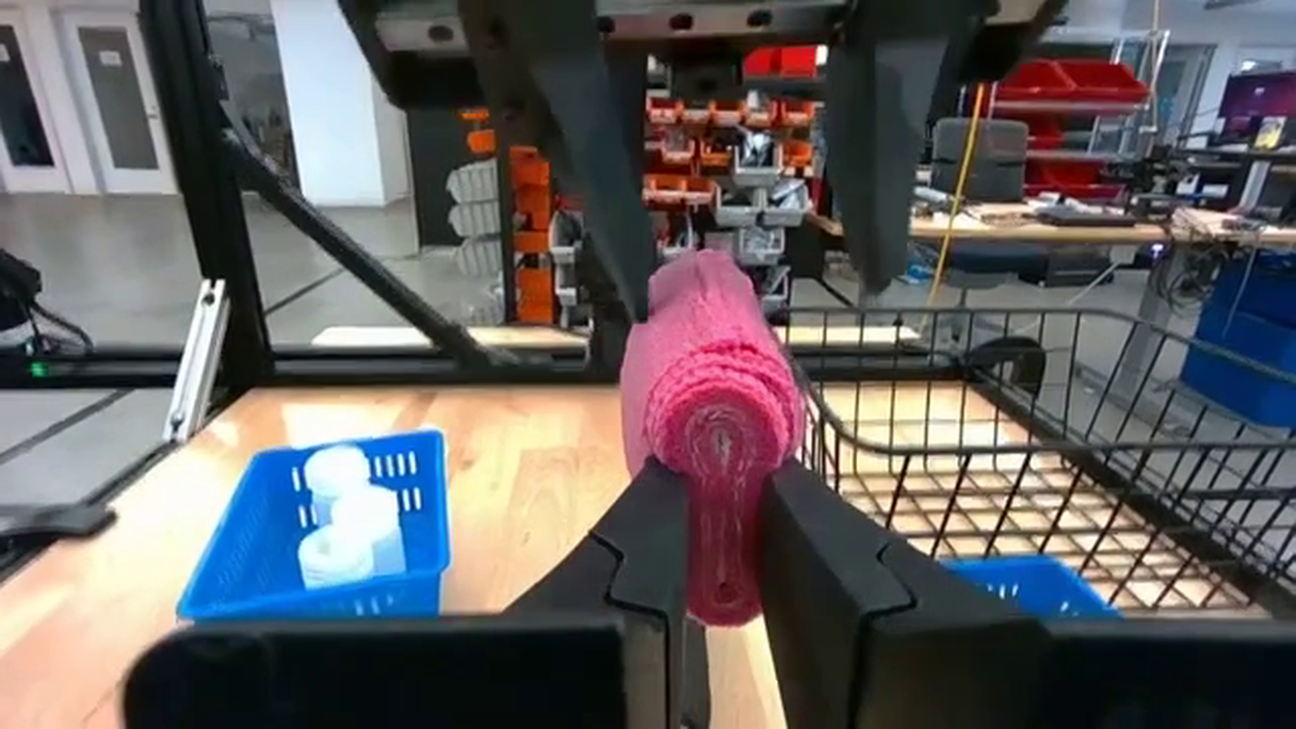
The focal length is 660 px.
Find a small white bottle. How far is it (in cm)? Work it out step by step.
Pixel: (367, 509)
Opposite edges: (348, 532), (400, 527)
Span in pixels = √((400 - 348)² + (532 - 527)²) = 52 px
True span ≈ 2.7 cm
Depth = focal length × true span / span in pixels = 660 × 2.7 / 52 = 34.3 cm
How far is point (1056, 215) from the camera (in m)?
2.303
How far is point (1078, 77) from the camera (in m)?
3.605
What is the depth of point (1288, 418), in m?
2.365
